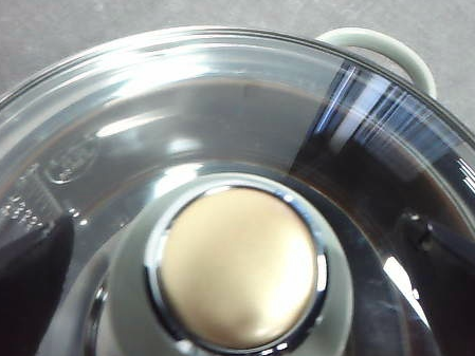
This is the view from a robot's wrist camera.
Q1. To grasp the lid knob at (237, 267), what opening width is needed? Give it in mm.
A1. 39 millimetres

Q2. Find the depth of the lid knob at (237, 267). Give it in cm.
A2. 11.9 centimetres

